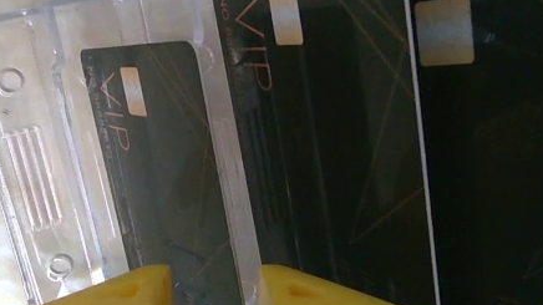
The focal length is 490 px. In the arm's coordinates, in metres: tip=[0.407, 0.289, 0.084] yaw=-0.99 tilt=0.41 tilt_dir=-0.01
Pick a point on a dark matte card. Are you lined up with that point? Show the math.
Dark matte card: at (517, 120)
Going straight down, the gripper lands at: (162, 184)
Error right in the image: about 0.037 m
Error up in the image: about 0.035 m
Image right, in the arm's axes = (cos(yaw), sin(yaw)) = (cos(-0.99), sin(-0.99)) = (0.549, -0.836)
Image up, in the arm's axes = (-sin(yaw), cos(yaw)) = (0.836, 0.549)
Move = error right * image right + error up * image up = 0.037 * (0.549, -0.836) + 0.035 * (0.836, 0.549) = (0.050, -0.012) m
Goal = tip + move = (0.407, 0.289) + (0.050, -0.012) = (0.457, 0.277) m
Length of the move = sqrt(0.050^2 + (-0.012)^2) = 0.051 m
Lined up (within 0.02 m)? 0.051 >= 0.02, so no
